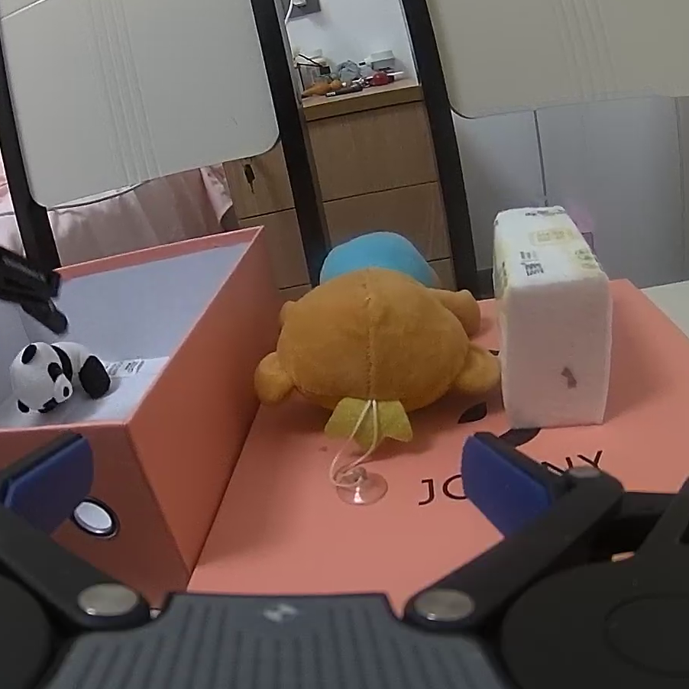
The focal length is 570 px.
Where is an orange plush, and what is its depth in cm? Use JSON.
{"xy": [368, 356], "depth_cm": 29.7}
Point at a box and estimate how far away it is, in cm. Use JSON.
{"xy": [169, 421], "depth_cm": 26.2}
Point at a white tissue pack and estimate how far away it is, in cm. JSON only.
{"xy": [555, 321], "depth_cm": 26.3}
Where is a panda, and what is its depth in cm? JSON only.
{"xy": [59, 375], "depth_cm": 49.6}
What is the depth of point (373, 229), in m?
1.009
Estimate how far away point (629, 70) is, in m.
0.430
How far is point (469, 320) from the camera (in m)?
0.370
